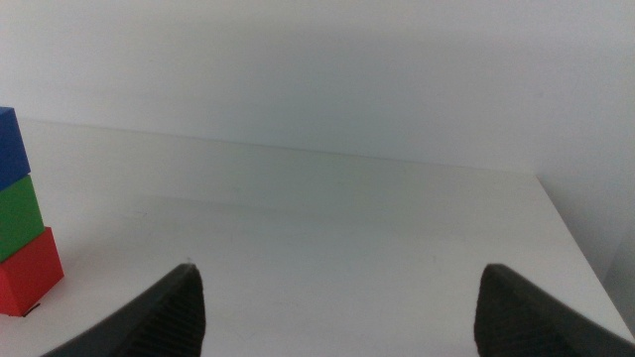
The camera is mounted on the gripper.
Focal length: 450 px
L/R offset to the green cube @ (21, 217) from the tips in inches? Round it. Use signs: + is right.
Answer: -9
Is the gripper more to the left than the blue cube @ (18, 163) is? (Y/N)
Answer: N.
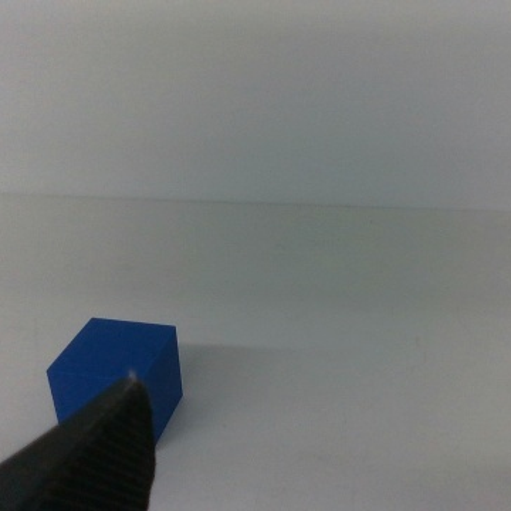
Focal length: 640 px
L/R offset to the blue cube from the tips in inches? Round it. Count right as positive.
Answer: -4
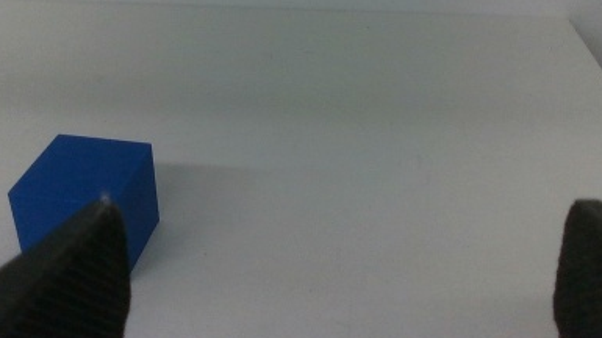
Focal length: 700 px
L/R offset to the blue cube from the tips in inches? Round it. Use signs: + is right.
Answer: -4
